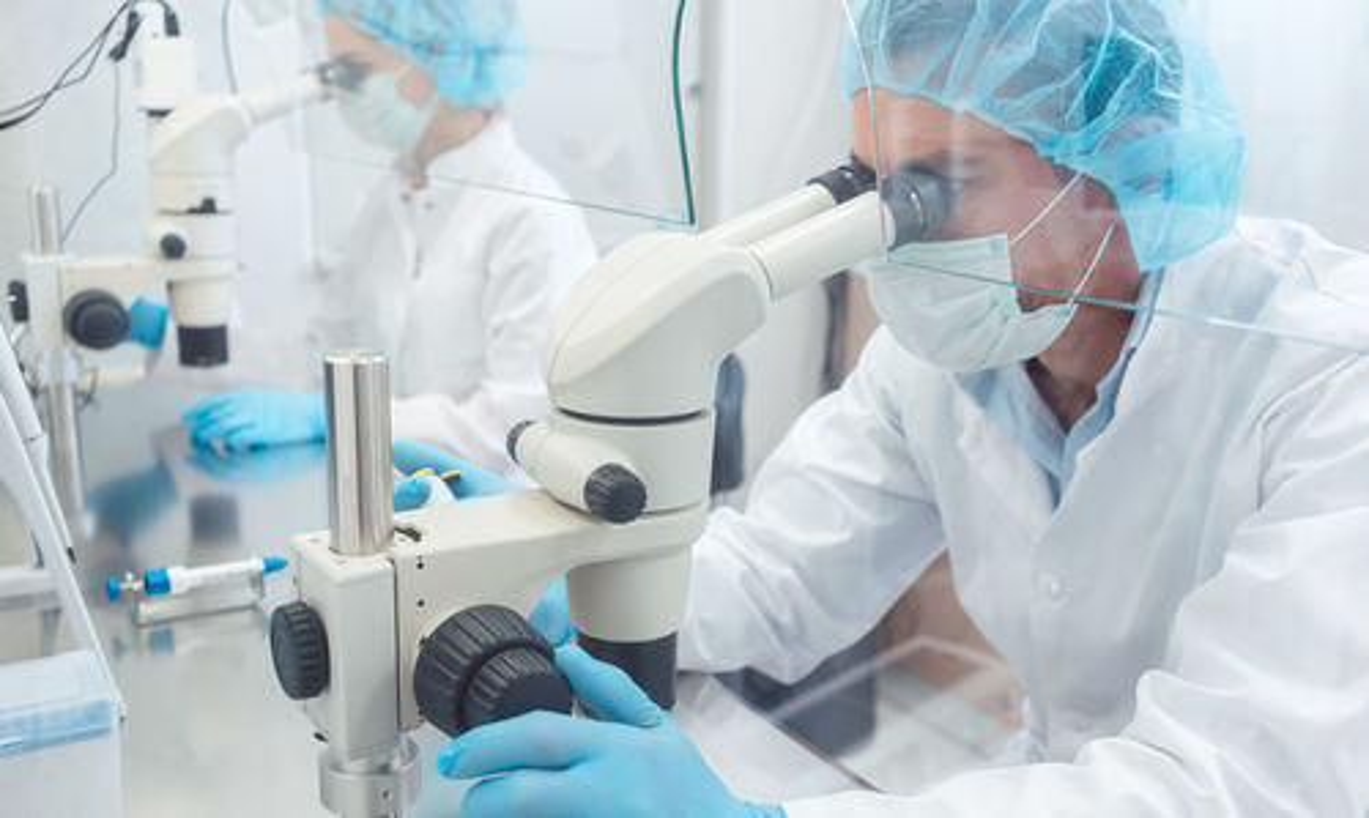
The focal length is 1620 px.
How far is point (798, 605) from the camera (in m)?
1.411
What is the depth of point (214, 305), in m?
1.597
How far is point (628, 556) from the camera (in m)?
0.987
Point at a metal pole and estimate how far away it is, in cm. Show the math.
Location: (58, 376)
Opposite edges: (42, 187), (75, 540)
Size in pixels = sqrt((75 - 42)^2 + (540 - 187)^2) = 355 px
True size: about 33.6 cm
Depth = focal length * true size / size in pixels = 1620 * 33.6 / 355 = 153.3 cm
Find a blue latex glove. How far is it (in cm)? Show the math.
Location: (256, 419)
Opposite edges: (182, 419), (321, 414)
Size in pixels = sqrt((321 - 182)^2 + (419 - 414)^2) = 139 px
True size: about 14.9 cm
Depth = focal length * true size / size in pixels = 1620 * 14.9 / 139 = 173.7 cm
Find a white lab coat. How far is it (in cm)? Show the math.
Location: (461, 291)
Opposite edges: (433, 444), (494, 121)
Size in pixels = sqrt((494 - 433)^2 + (444 - 121)^2) = 329 px
True size: about 38.5 cm
Depth = focal length * true size / size in pixels = 1620 * 38.5 / 329 = 189.6 cm
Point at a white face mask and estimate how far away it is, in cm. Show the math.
Location: (967, 299)
Opposite edges: (874, 305), (1082, 291)
Size in pixels = sqrt((1082 - 874)^2 + (305 - 291)^2) = 208 px
True size: about 15.2 cm
Depth = focal length * true size / size in pixels = 1620 * 15.2 / 208 = 118.4 cm
